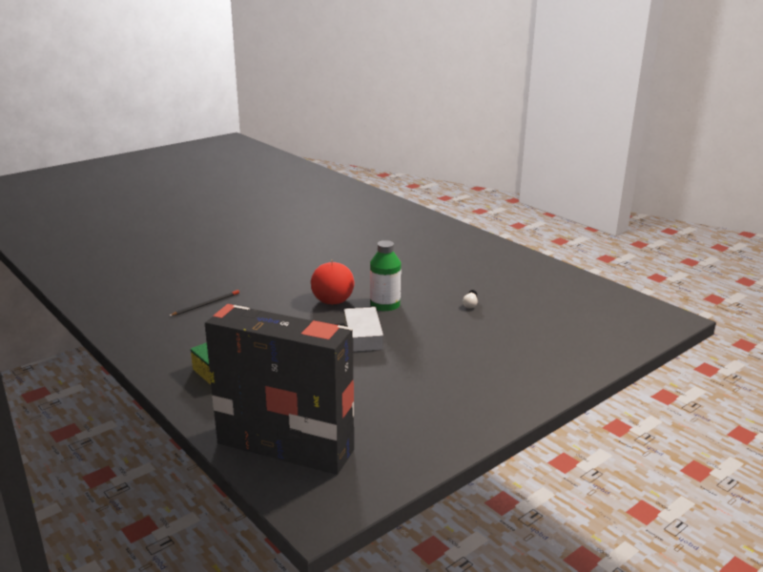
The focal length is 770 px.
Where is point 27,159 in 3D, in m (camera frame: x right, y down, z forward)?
(-1.005, -0.358, 2.196)

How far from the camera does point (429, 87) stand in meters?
3.882

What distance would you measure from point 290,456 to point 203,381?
0.256 meters

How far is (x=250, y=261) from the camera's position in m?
1.652

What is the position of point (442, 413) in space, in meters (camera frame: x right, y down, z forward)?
(0.091, 0.191, 1.161)

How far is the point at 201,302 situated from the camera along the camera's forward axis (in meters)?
1.465

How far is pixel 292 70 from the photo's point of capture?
4224mm

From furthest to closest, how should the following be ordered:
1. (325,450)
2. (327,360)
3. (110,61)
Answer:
(110,61), (325,450), (327,360)

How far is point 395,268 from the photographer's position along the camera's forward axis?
1.422m

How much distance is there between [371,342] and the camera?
4.328ft

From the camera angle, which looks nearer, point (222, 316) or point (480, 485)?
point (222, 316)

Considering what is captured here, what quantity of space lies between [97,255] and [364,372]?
2.459ft

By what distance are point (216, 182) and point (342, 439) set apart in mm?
1264

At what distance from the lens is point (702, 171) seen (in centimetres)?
342.3

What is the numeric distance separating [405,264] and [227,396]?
68.1 cm

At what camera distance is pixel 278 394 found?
3.315 ft

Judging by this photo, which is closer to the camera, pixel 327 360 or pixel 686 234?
pixel 327 360
